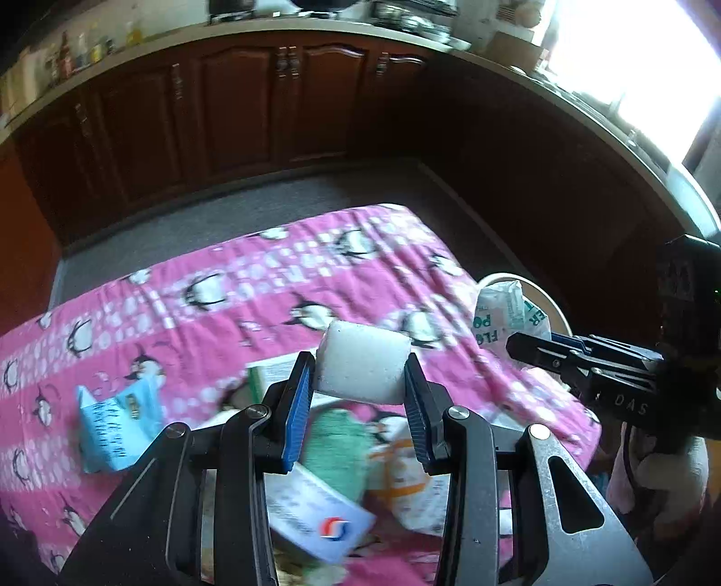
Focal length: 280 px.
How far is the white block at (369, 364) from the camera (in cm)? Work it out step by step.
Real size ≈ 3.6 cm
Opposite edges: (317, 354), (403, 371)
Size in the image = √((403 − 317)² + (371 − 354)²) = 88 px
Depth = focal length × real size / size in the image = 280 × 3.6 / 88 = 11.5 cm
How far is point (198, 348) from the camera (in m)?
0.247
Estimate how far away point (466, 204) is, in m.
1.339
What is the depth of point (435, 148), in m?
1.354
